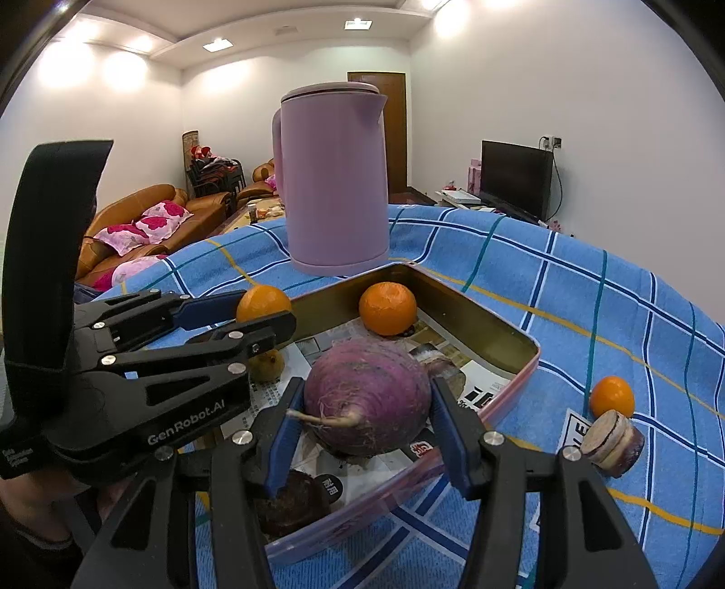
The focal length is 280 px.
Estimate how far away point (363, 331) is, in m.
0.24
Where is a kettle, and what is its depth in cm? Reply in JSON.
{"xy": [333, 181], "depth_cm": 27.4}
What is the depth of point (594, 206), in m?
1.03
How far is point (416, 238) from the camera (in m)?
0.38
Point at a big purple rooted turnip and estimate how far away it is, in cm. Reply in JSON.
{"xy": [366, 403], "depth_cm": 8.9}
